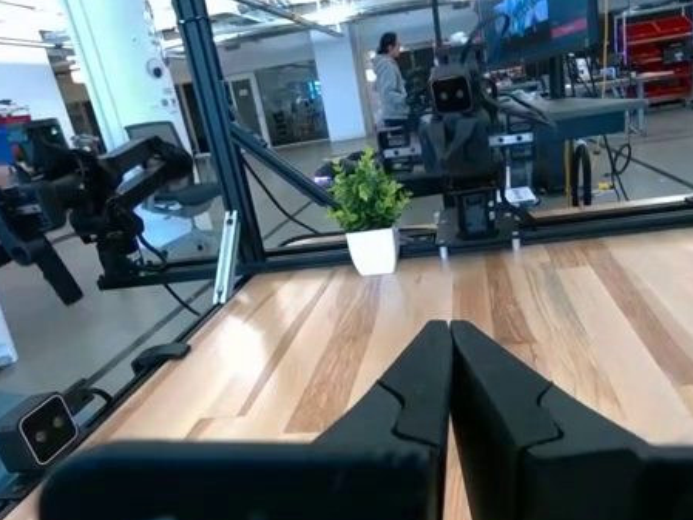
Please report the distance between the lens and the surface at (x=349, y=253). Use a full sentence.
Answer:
The distance between the lens and the surface at (x=349, y=253) is 79.0 cm.
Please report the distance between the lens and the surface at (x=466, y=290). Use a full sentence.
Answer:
The distance between the lens and the surface at (x=466, y=290) is 60.8 cm.
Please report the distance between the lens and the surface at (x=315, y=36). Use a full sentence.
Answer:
The distance between the lens and the surface at (x=315, y=36) is 431.4 cm.
